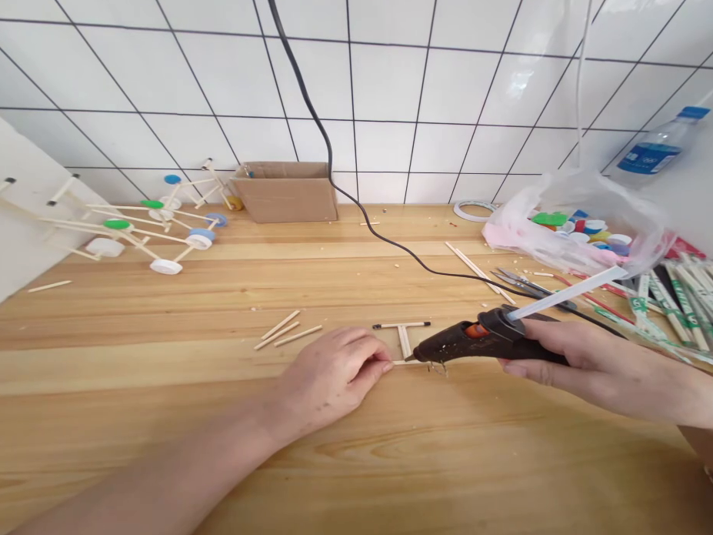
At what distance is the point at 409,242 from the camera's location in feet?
1.312

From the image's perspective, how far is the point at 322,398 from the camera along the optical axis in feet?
0.599

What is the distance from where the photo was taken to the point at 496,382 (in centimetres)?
22.1

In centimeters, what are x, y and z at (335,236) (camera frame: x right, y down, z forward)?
(-3.5, -7.2, 42.8)

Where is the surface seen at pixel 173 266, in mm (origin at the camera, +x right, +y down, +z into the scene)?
(-236, -1, 351)

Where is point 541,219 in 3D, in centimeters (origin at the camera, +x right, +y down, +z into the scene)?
(33.5, -11.5, 39.5)

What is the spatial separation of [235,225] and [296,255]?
0.156 m

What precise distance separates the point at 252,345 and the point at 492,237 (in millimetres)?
393

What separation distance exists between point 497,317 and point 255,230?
1.390 feet

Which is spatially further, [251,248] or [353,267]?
[251,248]

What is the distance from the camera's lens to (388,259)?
37.3 cm

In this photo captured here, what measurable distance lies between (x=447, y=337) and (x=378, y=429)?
0.124 metres

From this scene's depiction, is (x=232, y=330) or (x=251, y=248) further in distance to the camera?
(x=251, y=248)

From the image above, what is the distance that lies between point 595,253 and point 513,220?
13.2cm

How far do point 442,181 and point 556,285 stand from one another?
325 mm

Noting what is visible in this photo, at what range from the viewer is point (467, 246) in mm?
389

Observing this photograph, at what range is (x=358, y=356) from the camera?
201 millimetres

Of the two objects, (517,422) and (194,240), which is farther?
(194,240)

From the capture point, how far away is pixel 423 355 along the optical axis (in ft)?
0.678

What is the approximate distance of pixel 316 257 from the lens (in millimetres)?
387

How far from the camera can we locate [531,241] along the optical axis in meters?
0.339
